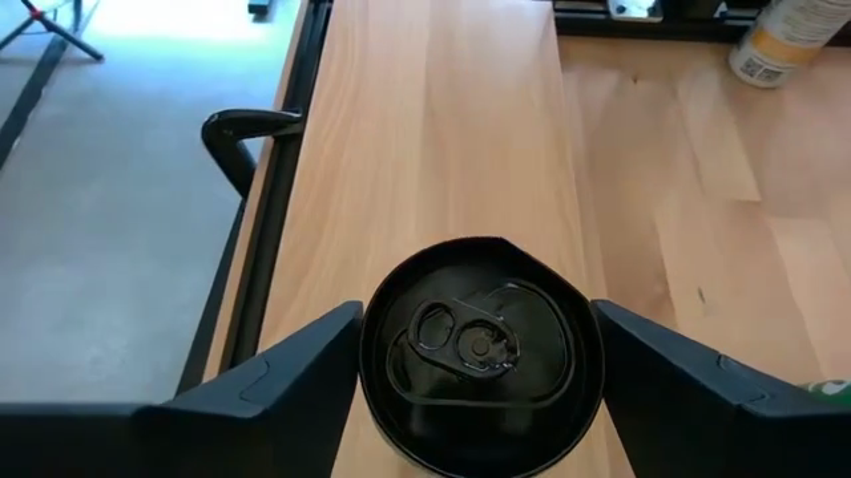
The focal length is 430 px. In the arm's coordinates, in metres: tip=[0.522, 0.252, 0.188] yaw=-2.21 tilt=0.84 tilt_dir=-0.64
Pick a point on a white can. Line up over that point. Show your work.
White can: at (799, 24)
Going straight down, the gripper lands at: (469, 318)
Gap right in the image ≈ 0.297 m
Gap up in the image ≈ 0.292 m
Image right, in the arm's axes = (cos(yaw), sin(yaw)) = (cos(-2.21), sin(-2.21)) = (-0.597, -0.803)
Image up, in the arm's axes = (-sin(yaw), cos(yaw)) = (0.803, -0.597)
Move = gap right × image right + gap up × image up = 0.297 × (-0.597, -0.803) + 0.292 × (0.803, -0.597) = (0.057, -0.413) m
Target = tip + move = (0.522, 0.252) + (0.057, -0.413) = (0.579, -0.161) m
Length of the move = √(0.057² + (-0.413)²) = 0.417 m
Lined up before the move (within 0.02 m)? 0.417 ≥ 0.02, so no
